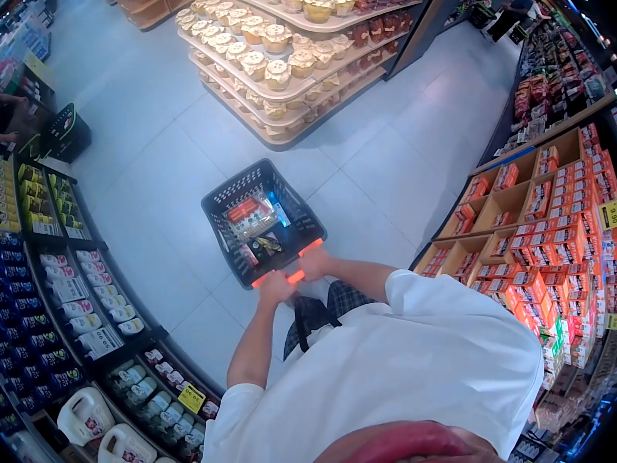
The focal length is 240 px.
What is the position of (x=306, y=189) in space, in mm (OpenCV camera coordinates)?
(-12, -260, 1456)

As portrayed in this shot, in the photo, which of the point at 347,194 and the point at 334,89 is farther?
the point at 347,194

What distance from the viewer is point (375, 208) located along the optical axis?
156.4cm

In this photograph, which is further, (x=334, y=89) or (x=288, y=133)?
(x=288, y=133)

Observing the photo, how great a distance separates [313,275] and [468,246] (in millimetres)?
1056

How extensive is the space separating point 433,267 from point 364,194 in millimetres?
669

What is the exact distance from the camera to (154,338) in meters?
1.18

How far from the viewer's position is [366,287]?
499 millimetres

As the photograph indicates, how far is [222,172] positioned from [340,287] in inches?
42.53

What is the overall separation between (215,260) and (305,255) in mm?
992

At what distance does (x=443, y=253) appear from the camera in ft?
4.62

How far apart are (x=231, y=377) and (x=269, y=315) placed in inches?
8.03

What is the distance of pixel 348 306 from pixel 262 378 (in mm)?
386

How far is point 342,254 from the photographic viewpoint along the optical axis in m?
1.45

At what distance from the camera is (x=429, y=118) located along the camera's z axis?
69.51 inches

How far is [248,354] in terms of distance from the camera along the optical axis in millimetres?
413

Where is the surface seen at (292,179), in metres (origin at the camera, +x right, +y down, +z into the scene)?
(-0.100, -0.322, 1.458)

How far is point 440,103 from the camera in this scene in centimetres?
173.1

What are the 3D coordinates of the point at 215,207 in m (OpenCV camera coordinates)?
(-0.446, -0.111, 1.079)

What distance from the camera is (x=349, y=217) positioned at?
1.51m
